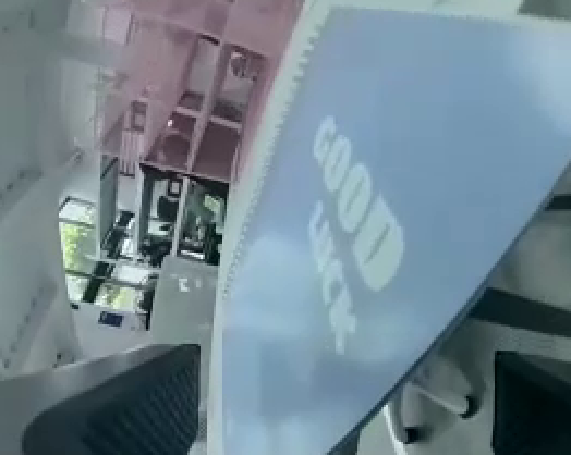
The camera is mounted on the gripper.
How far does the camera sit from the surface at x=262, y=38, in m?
0.397 metres
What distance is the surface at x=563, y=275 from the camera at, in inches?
23.9 inches
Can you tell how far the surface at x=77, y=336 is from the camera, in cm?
600.6 centimetres
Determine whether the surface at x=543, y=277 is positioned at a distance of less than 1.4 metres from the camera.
yep
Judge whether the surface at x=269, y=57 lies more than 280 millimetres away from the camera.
yep
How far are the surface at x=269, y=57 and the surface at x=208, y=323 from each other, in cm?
86.8 centimetres
